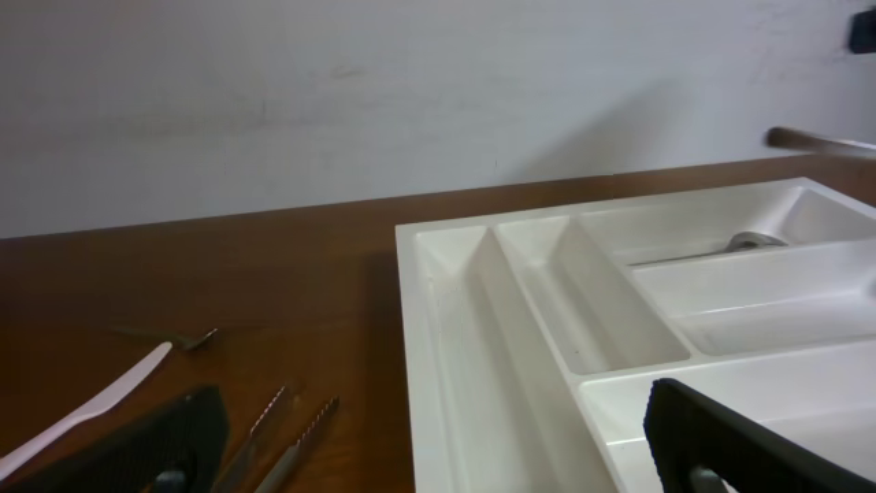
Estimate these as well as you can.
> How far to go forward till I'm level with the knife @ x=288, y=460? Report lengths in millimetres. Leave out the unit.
118
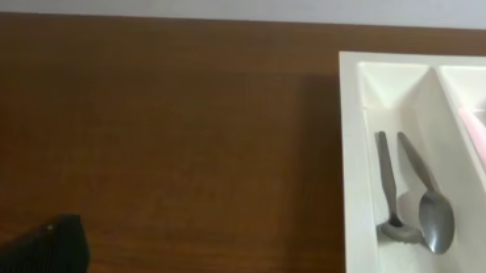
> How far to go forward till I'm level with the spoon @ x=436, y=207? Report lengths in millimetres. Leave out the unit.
164
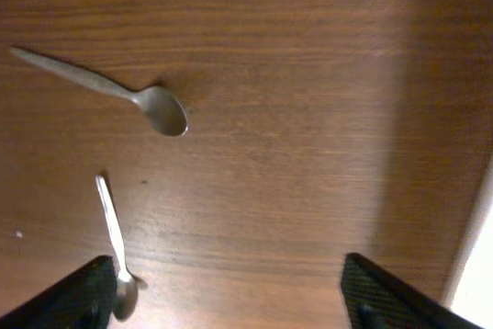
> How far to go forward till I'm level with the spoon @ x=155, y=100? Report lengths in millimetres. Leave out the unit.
122
